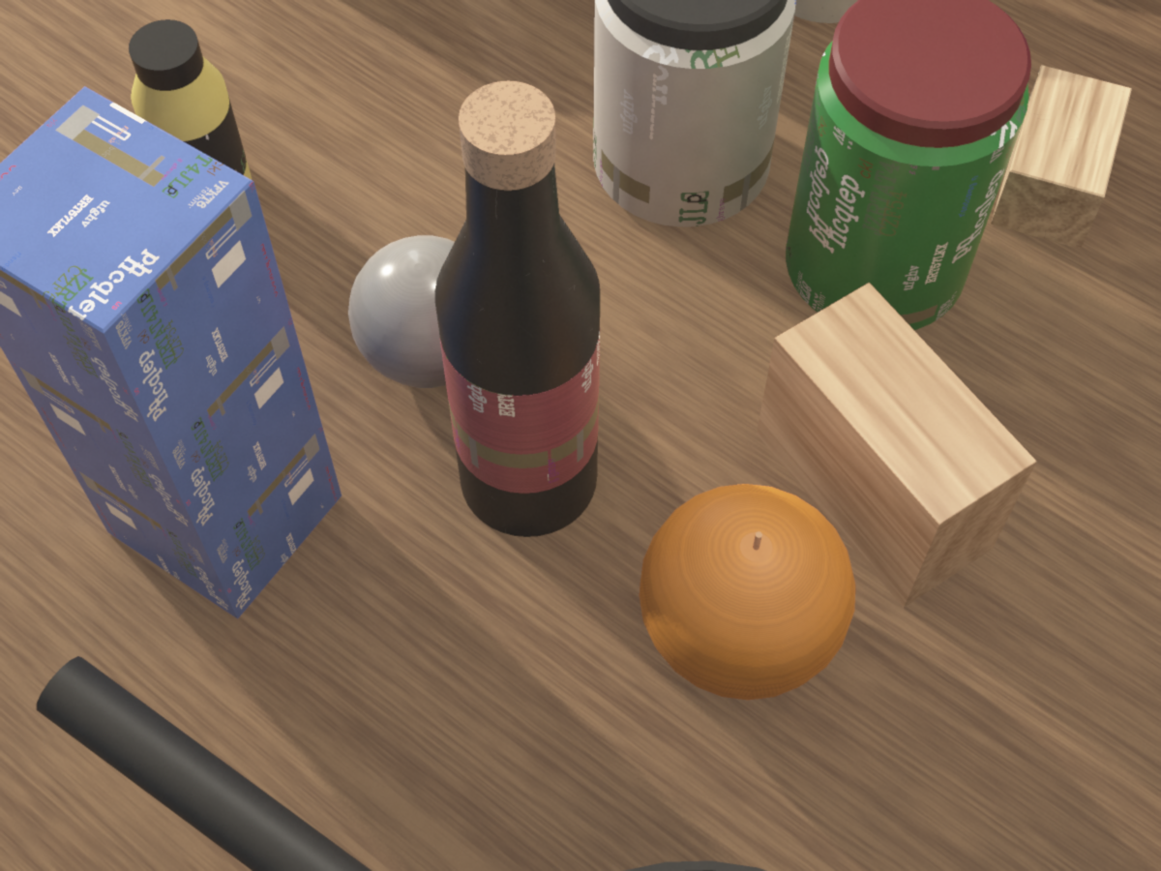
Measure how much further back pixel [625, 333] is relative to the jar at pixel [906, 152].

11.0 centimetres

Relative to the camera, is pixel [643, 267] farther off than the block at pixel [890, 443]? Write 1 for yes and 0 for no.

1

Between the jar at pixel [906, 152] and the block at pixel [890, 443], how far is it?

11.5 centimetres

How much farther away does pixel [320, 41] sit than the box at pixel [162, 346]?

31.7 centimetres

What is the depth value of the bottle at pixel [519, 324]?

54.2 centimetres

